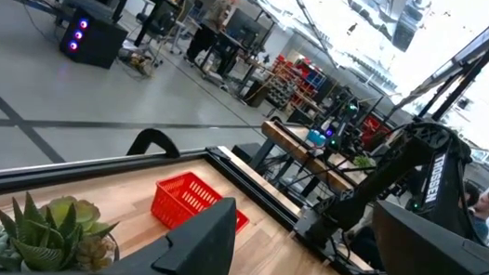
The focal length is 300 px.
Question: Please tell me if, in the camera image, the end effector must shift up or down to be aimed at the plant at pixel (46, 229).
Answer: Down.

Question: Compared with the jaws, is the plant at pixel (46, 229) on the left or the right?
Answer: Left.

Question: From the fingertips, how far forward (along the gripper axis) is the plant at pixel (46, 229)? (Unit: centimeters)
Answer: Approximately 10.4 cm.

